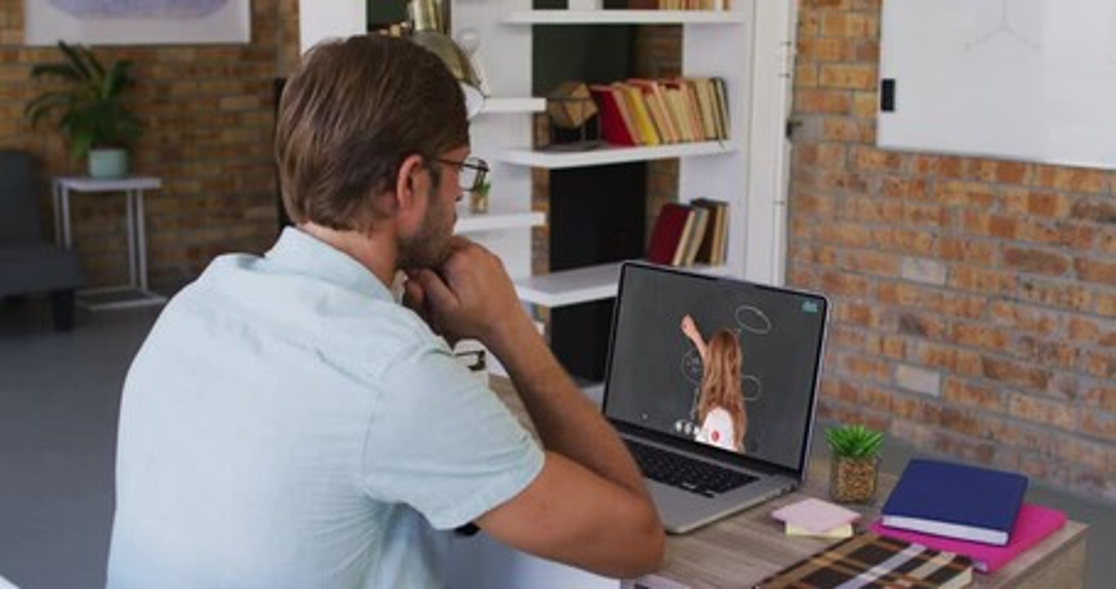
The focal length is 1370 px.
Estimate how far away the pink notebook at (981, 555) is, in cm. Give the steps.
Opposite edges: (879, 533), (1063, 511)
Real size ≈ 24.3 cm
Size in the image = √((1063 − 879)² + (533 − 511)²) = 185 px
Depth = focal length × real size ÷ size in the image = 1370 × 24.3 ÷ 185 = 180.0 cm
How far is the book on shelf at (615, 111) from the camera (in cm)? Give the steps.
Opposite edges: (602, 84), (623, 146)
Real size ≈ 20.4 cm
Size in the image = √((623 − 602)² + (146 − 84)²) = 65 px
Depth = focal length × real size ÷ size in the image = 1370 × 20.4 ÷ 65 = 430.0 cm
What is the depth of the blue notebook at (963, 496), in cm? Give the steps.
Opposite edges: (891, 491), (1019, 513)
Real size ≈ 17.6 cm
Size in the image = √((1019 − 891)² + (513 − 491)²) = 130 px
Depth = focal length × real size ÷ size in the image = 1370 × 17.6 ÷ 130 = 185.5 cm
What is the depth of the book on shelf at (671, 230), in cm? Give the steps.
Opposite edges: (677, 202), (661, 264)
Real size ≈ 20.9 cm
Size in the image = √((677 − 661)² + (264 − 202)²) = 64 px
Depth = focal length × real size ÷ size in the image = 1370 × 20.9 ÷ 64 = 447.4 cm
